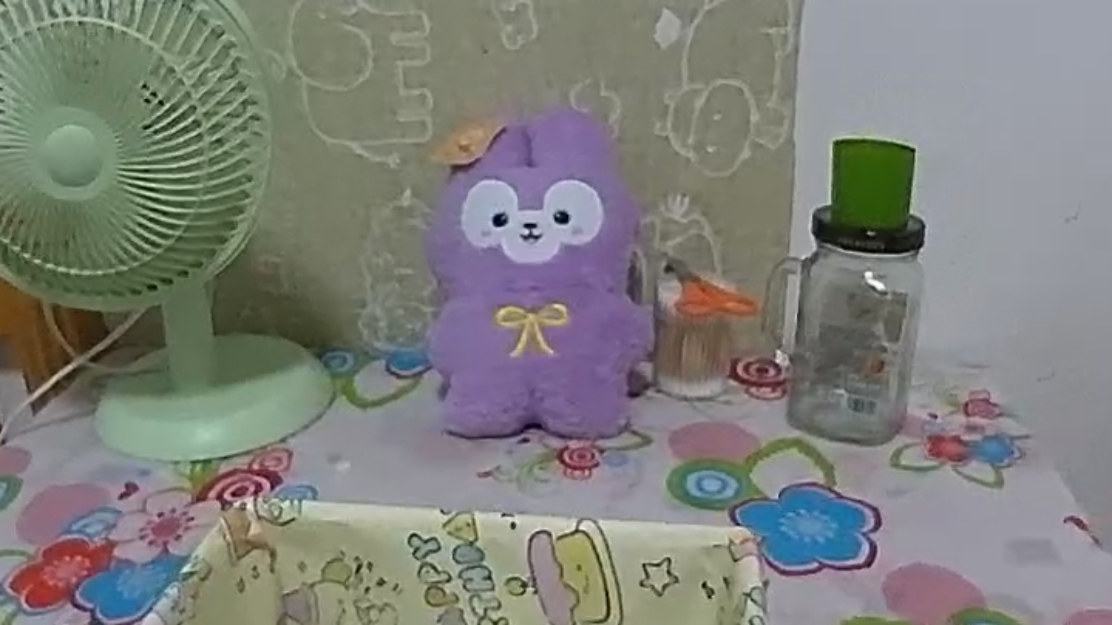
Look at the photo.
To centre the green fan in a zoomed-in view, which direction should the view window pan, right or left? left
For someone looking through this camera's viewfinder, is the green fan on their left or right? left
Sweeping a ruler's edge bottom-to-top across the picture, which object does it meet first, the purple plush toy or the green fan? the purple plush toy
